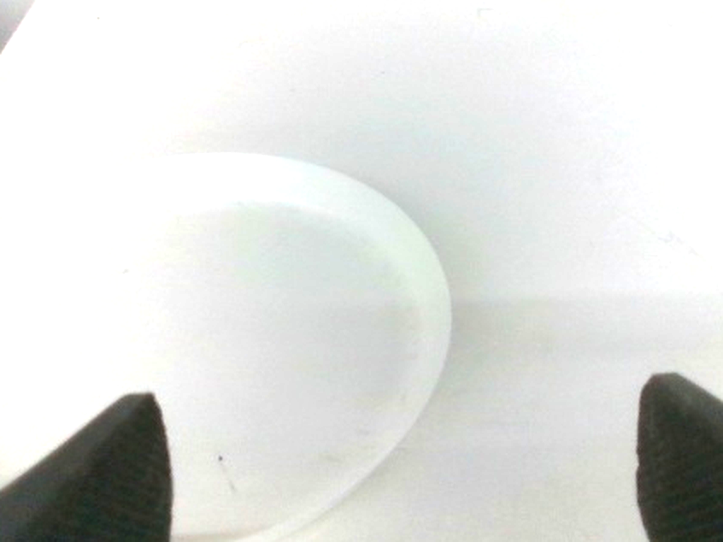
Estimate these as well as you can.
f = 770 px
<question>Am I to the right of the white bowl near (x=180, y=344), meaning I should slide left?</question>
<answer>Yes.</answer>
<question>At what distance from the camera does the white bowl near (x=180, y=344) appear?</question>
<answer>282mm.</answer>
